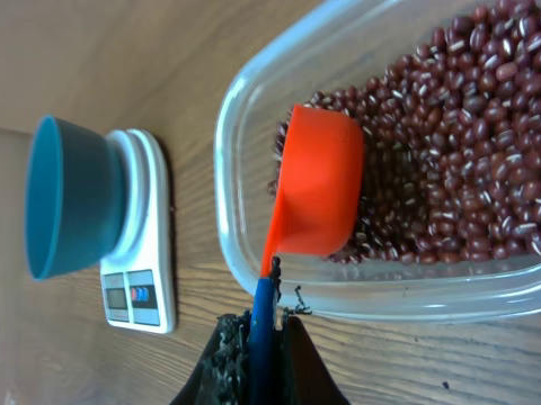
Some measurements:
Seen from the camera, the spot at pixel (14,316) lies at a depth of 98.9 centimeters.
The z-distance from the camera to the spot at pixel (353,106) is 18.1 centimeters.
The distance separating the spot at pixel (402,109) and the spot at pixel (14,316) is roughly 117.1 centimeters.
When the spot at pixel (12,279) and the spot at pixel (429,327) are compared by camera distance, the farther is the spot at pixel (12,279).
Along the camera's viewing axis, the spot at pixel (477,257) is 13.7 centimeters out.
